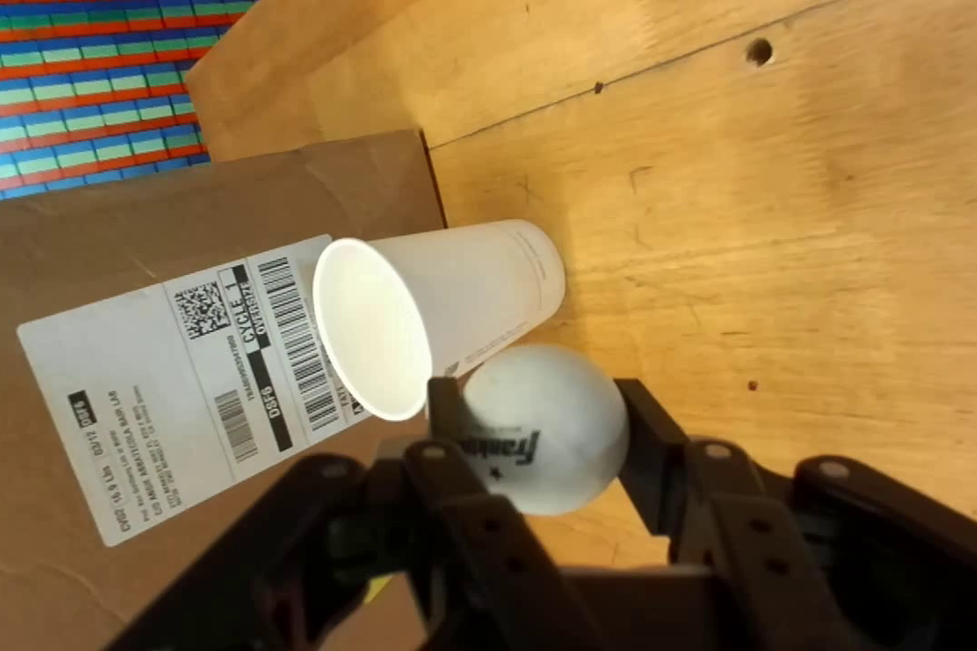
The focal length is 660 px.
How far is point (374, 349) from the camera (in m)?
0.332
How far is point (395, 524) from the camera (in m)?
0.118
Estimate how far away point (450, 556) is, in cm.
9.4
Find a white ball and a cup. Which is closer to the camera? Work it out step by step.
White ball: pixel (544, 444), depth ≈ 13.9 cm
Cup: pixel (427, 297), depth ≈ 27.6 cm
Depths: 13.9 < 27.6
Closer to the camera: white ball
